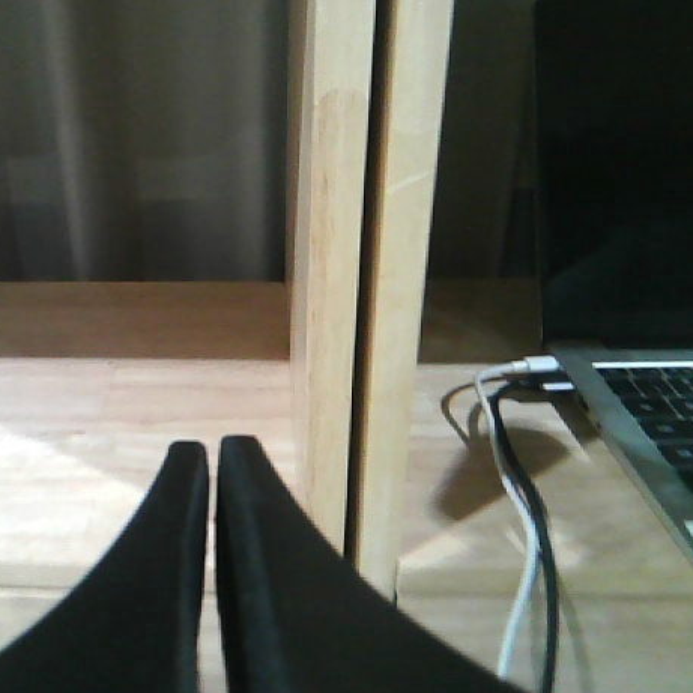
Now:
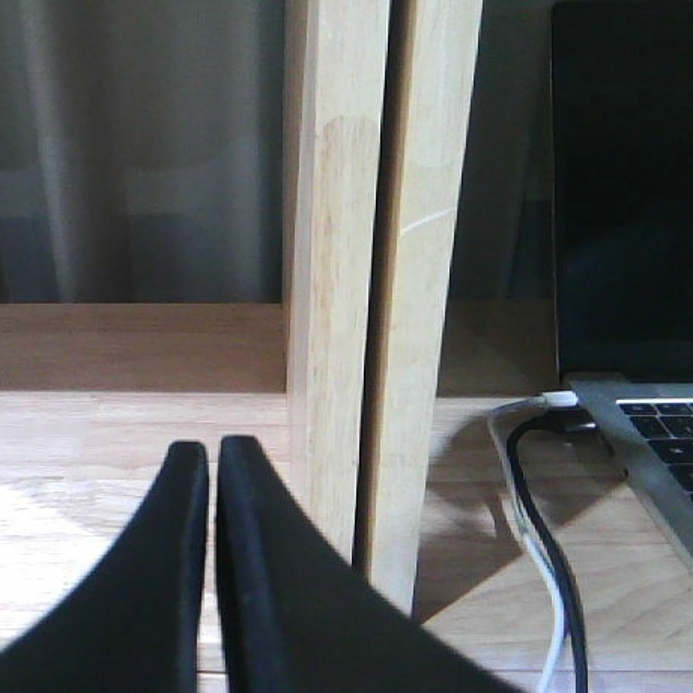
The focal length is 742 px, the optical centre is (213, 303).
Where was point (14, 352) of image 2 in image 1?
[35, 325]
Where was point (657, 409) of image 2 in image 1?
[631, 372]
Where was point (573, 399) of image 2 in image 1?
[553, 363]
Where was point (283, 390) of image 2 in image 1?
[286, 356]
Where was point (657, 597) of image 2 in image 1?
[622, 530]
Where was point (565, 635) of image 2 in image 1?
[539, 565]
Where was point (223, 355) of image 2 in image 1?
[230, 328]
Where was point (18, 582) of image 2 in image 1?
[47, 517]
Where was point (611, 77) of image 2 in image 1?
[591, 67]
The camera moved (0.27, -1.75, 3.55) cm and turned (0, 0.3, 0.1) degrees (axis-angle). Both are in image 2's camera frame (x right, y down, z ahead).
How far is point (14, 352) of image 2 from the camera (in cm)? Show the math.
Same point in image 1: (35, 325)
Lens distortion: small
Without the rotation = (35, 325) rotated by (0, -0.3, -0.1) degrees = (31, 325)
Shift in y = 325 - 352 = -27 px
Pixels from centre = 325 - 303 = 22 px
Depth = (focal length * move down - pixels from centre * move ahead) / shift = (742 * (-1.75) - 22 * 3.55) / (-27) = (-1298.5 - 78.1) / (-27) = -1376.6 / (-27) = 51.0 cm
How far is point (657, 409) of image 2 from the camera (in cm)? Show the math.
Same point in image 1: (631, 372)
Lens distortion: small
Without the rotation = (631, 372) rotated by (0, -0.3, -0.1) degrees = (626, 371)
Shift in y = 371 - 409 = -38 px
Pixels from centre = 371 - 303 = 68 px
Depth = (focal length * move down - pixels from centre * move ahead) / shift = (742 * (-1.75) - 68 * 3.55) / (-38) = (-1298.5 - 241.4) / (-38) = -1539.9 / (-38) = 40.5 cm
